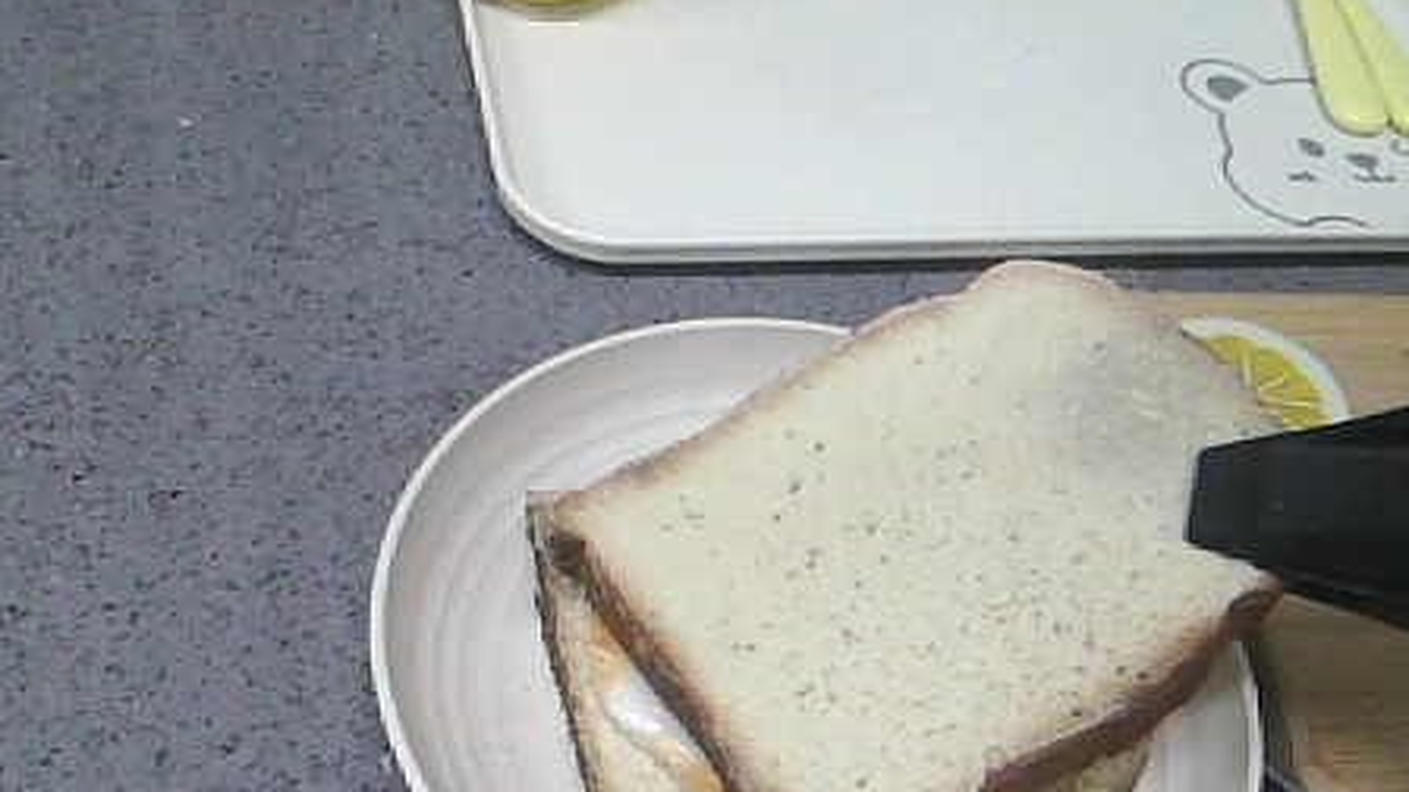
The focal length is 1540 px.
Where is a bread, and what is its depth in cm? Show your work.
Location: (913, 592)
Endpoints: (820, 360), (1099, 755)
Span in the image = sqrt((1099 - 820)^2 + (755 - 360)^2) = 484 px
Real span: about 10.7 cm
Depth = focal length * real span / span in the image = 1540 * 10.7 / 484 = 34.0 cm
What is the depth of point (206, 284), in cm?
41.5
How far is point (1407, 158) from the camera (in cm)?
54.7
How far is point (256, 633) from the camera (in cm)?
34.8
